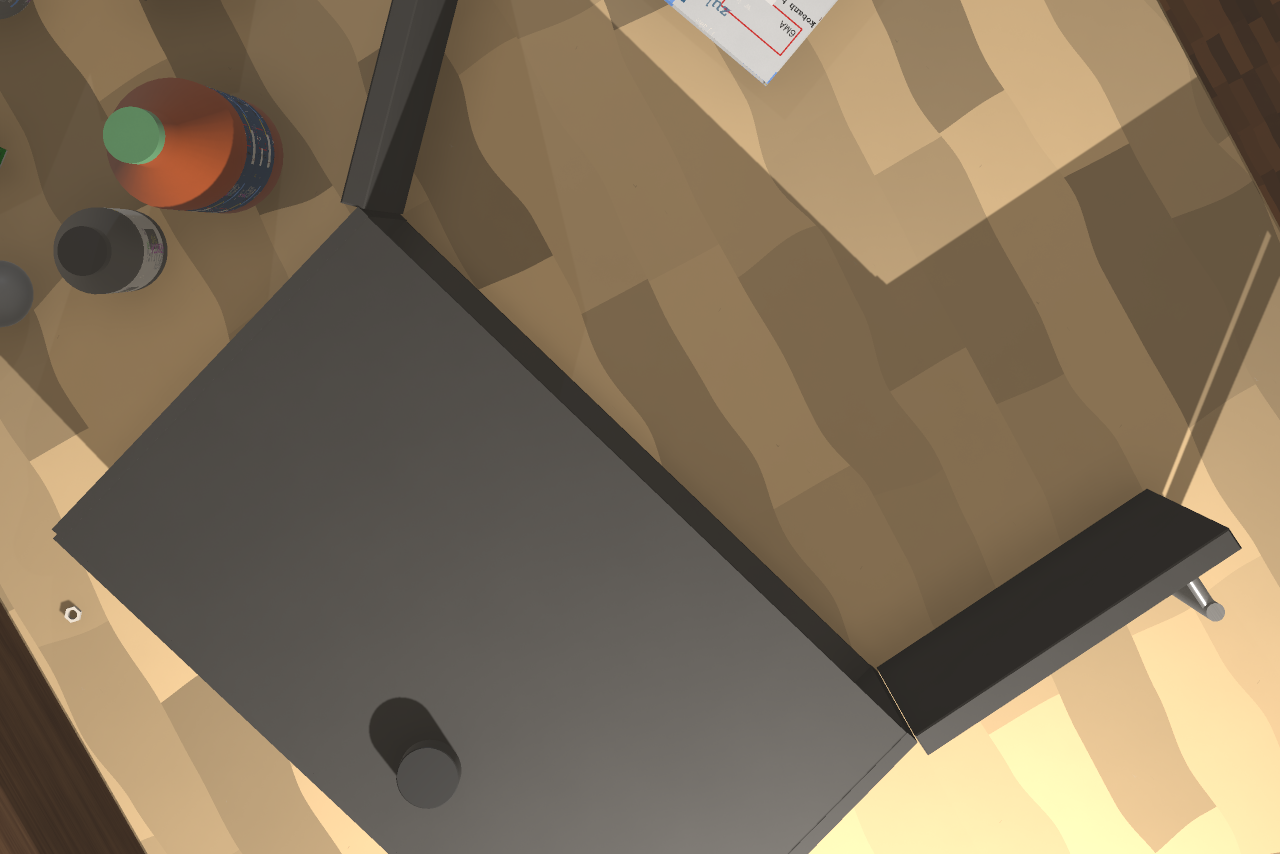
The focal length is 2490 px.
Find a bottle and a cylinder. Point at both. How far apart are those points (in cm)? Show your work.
Bottle: at (192, 148), depth ~ 139.6 cm
Cylinder: at (428, 774), depth ~ 139.5 cm
Gap across the image ~ 37.5 cm
Depth gap = 139.6 - 139.5 = 0.1 cm
Total distance = sqrt(gap across the image**2 + depth gap**2) = sqrt(37.5**2 + 0.1**2) = 37.5 cm
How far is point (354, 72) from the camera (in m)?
1.618
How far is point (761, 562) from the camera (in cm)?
163.4
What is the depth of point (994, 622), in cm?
155.2
